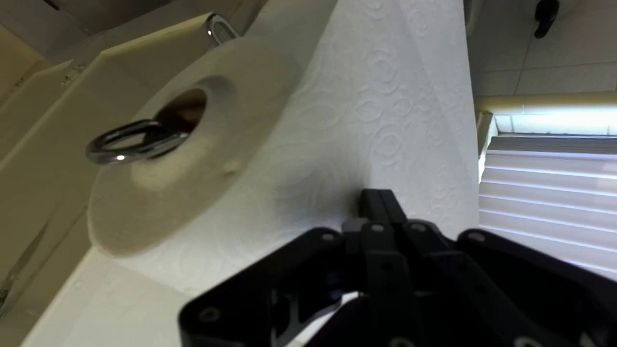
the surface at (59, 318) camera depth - 20.8 centimetres.
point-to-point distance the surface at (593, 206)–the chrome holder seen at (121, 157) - 44.7 centimetres.
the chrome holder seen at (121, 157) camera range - 13.9 centimetres.
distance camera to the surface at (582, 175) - 39.8 centimetres.
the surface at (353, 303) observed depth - 9.3 centimetres.
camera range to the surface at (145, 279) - 24.1 centimetres.
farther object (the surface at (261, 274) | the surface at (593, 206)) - The surface at (593, 206).
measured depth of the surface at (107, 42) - 58.1 centimetres.
